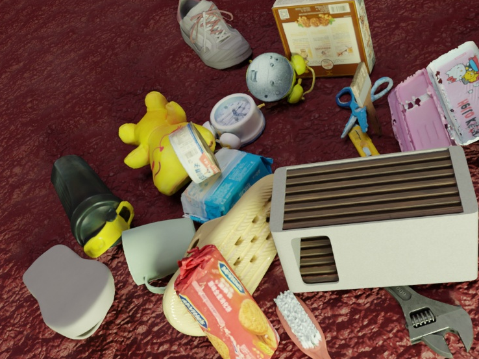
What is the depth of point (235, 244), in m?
0.784
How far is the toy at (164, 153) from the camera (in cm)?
100.9
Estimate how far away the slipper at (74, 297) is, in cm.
88.9
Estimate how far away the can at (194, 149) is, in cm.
88.4
